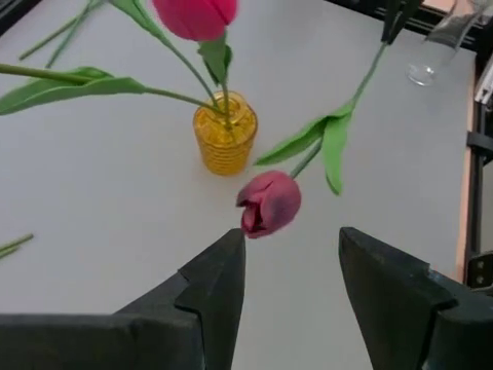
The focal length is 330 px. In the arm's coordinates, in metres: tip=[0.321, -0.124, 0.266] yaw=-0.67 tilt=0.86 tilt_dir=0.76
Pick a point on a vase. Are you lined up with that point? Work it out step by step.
Vase: at (224, 135)
Where the gripper would land, going straight down: (227, 329)
Offset right in the image: about -0.018 m
Offset up in the image: about 0.191 m
Image right, in the arm's axes = (cos(yaw), sin(yaw)) = (cos(-0.67), sin(-0.67)) = (0.784, -0.621)
Image up, in the arm's axes = (-sin(yaw), cos(yaw)) = (0.621, 0.784)
Move = offset right * image right + offset up * image up = -0.018 * (0.784, -0.621) + 0.191 * (0.621, 0.784) = (0.104, 0.161) m
New position = tip + move = (0.321, -0.124) + (0.104, 0.161) = (0.425, 0.037) m
Length of the move = sqrt(0.104^2 + 0.161^2) = 0.192 m
Lined up (within 0.02 m)? 0.192 >= 0.02, so no
